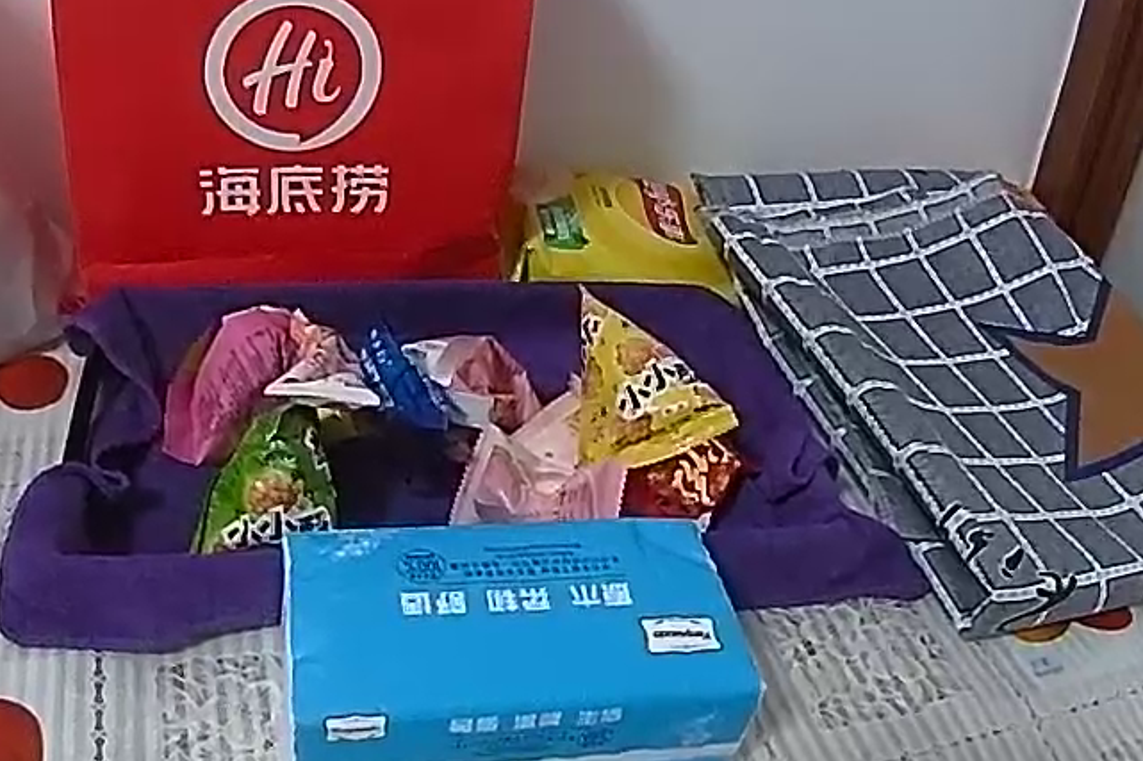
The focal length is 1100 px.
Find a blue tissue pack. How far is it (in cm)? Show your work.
Location: (566, 653)
Endpoints: (290, 674), (746, 646)
Span in pixels = √((746 - 290)² + (674 - 646)²) = 457 px
Physical span ≈ 15.2 cm
Distance from the camera = focal length · physical span / span in pixels = 1100 · 15.2 / 457 = 36.6 cm
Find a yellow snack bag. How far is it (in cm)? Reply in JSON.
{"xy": [594, 225], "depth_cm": 62.2}
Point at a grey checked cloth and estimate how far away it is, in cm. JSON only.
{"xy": [881, 282], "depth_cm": 62.6}
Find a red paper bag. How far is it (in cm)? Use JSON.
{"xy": [287, 0], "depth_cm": 46.7}
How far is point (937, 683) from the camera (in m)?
0.43
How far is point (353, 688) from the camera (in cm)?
33.9
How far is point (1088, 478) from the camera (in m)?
0.52
